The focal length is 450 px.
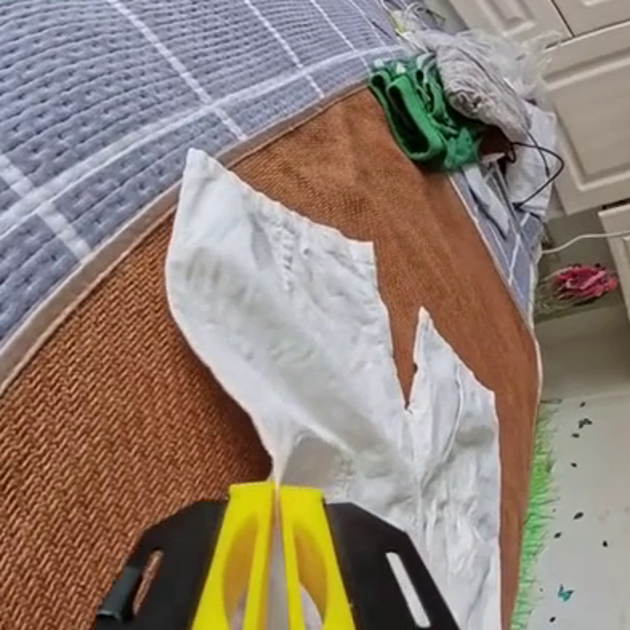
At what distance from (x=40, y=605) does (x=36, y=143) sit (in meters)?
0.279

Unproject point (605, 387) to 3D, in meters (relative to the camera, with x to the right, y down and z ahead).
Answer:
(1.554, 0.262, 2.155)

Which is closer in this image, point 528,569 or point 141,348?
point 141,348

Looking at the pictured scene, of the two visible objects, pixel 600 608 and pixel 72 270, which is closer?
pixel 72 270

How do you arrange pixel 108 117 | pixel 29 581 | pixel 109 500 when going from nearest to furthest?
pixel 29 581 → pixel 109 500 → pixel 108 117

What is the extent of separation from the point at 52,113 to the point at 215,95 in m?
0.192

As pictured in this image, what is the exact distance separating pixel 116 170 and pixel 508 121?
1.103 m

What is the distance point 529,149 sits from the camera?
4.178ft

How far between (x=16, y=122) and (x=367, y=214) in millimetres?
406

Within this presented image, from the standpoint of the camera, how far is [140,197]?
1.031 feet

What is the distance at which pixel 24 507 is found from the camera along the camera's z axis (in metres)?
0.179

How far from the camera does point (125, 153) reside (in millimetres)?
318

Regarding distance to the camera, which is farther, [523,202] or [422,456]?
[523,202]

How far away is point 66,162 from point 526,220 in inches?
53.74

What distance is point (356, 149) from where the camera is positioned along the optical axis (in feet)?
2.034

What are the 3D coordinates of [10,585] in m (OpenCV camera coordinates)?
(-0.148, 0.116, 0.155)

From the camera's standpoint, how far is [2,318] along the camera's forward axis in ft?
0.681

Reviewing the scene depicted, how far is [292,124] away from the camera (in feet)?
1.705

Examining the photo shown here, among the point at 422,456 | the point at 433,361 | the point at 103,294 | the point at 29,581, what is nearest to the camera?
the point at 29,581

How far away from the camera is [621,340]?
7.560 feet

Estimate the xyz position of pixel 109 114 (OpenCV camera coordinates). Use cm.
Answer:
(-14.5, -16.2, 31.9)

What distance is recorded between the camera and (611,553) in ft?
4.773

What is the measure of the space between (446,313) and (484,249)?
1.114 ft
